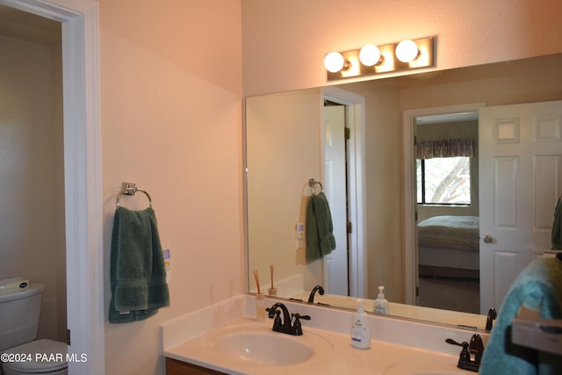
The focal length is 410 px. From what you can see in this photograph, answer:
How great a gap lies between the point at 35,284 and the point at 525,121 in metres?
3.11

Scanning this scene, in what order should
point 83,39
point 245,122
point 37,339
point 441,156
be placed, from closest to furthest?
point 83,39, point 441,156, point 245,122, point 37,339

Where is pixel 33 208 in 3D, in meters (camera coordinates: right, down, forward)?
(-1.78, 0.15, 2.94)

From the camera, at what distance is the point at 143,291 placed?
1.50 m

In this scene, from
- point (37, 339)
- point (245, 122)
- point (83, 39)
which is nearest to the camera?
point (83, 39)

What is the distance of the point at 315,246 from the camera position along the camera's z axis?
2.02 meters

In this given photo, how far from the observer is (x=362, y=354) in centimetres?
162

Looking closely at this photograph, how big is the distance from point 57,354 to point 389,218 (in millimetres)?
2181

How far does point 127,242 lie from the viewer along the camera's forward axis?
4.83ft

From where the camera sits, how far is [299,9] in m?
1.96

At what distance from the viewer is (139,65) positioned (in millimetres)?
1612

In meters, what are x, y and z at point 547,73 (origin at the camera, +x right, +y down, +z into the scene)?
(0.96, -0.41, 1.46)

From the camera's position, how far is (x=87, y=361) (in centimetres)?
142

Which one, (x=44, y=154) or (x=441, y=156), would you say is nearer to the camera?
(x=441, y=156)

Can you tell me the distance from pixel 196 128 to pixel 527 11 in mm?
1387

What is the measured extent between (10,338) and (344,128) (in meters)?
2.53

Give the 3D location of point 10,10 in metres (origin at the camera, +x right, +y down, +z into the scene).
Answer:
(-1.58, -1.04, 2.38)

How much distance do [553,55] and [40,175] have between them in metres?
3.15

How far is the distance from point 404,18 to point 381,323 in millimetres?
1290

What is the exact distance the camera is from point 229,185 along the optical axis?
6.82ft

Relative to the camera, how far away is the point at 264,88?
209cm

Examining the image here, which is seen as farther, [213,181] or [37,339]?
[37,339]
